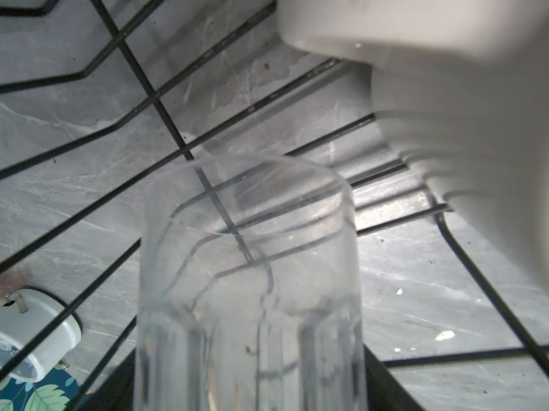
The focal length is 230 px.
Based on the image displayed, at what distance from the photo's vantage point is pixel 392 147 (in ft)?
0.404

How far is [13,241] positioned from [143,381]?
0.249 metres

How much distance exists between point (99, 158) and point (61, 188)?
5.0 centimetres

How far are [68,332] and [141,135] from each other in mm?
240

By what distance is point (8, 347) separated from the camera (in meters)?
0.206

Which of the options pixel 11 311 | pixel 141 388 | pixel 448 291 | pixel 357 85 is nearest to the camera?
pixel 141 388

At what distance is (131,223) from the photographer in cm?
16.9

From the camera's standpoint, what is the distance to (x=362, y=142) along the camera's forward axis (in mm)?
124

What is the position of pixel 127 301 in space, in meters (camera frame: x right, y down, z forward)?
(-0.147, 0.090, 0.216)

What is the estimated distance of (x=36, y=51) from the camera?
0.119m

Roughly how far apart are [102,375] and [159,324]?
0.359 m

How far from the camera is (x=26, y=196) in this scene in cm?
16.9

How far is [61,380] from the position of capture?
36.4 centimetres

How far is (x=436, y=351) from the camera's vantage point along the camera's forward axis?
19.3 cm

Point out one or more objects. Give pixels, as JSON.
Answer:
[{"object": "glossy white glazed ceramic mug", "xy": [471, 106]}, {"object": "clear ribbed glass tumbler", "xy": [246, 284]}]

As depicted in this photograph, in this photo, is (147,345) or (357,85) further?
(357,85)

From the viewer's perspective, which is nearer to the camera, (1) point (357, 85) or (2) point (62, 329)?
(1) point (357, 85)

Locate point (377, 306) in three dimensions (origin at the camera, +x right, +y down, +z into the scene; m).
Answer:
(0.076, 0.071, 0.179)
